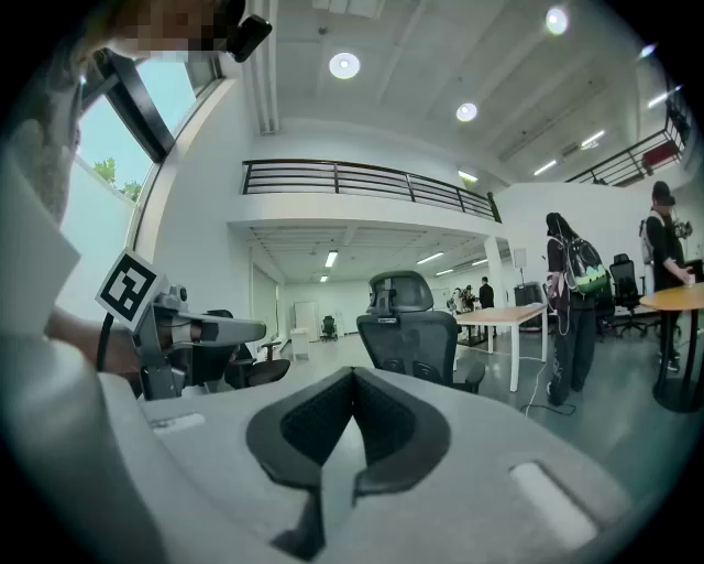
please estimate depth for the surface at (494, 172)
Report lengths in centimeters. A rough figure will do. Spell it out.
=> Three hundred eighty-six centimetres
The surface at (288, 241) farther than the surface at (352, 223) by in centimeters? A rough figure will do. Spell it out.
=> Seventy-four centimetres
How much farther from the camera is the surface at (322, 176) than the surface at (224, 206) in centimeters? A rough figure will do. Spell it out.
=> Seventy-two centimetres
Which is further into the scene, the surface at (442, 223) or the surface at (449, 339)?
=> The surface at (442, 223)
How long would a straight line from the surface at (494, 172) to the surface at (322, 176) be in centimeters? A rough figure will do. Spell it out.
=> Five hundred fifty-six centimetres
